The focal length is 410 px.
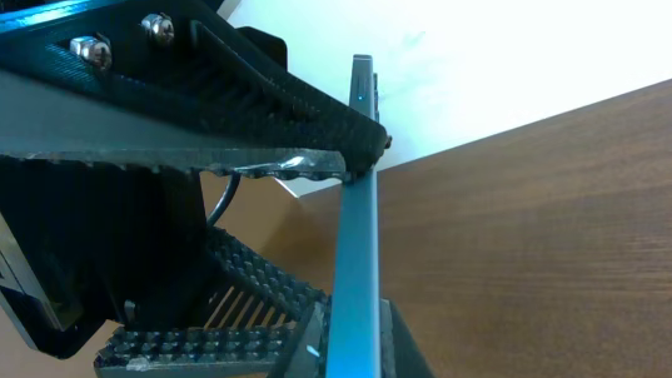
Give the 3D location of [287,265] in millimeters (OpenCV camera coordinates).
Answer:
(-87, 138, 740)

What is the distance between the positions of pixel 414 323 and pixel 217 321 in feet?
1.025

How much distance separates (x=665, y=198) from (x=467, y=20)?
0.883 feet

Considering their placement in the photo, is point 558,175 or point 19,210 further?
point 558,175

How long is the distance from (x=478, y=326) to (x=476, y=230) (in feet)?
0.401

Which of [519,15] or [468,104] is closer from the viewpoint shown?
[519,15]

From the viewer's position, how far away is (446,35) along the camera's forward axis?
19.05 inches

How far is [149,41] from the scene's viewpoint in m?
0.092

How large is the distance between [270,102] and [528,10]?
42.1cm

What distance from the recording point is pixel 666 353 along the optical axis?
246mm

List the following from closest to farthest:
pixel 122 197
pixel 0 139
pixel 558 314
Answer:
pixel 0 139
pixel 122 197
pixel 558 314

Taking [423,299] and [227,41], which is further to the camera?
[423,299]

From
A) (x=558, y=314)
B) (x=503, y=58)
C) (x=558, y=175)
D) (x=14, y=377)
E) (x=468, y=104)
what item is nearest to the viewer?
(x=558, y=314)

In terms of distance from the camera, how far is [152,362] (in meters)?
0.124

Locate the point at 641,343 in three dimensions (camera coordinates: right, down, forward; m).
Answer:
(0.196, 0.099, 0.258)

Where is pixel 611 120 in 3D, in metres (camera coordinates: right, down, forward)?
(0.293, -0.072, 0.421)

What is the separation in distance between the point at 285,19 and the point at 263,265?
1.698ft

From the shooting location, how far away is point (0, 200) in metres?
0.087

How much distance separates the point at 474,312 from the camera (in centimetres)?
37.2

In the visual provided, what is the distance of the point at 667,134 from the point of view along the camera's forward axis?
35.8cm

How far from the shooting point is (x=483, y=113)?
0.540 m

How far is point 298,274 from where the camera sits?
682mm

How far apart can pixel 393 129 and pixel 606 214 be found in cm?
35.3
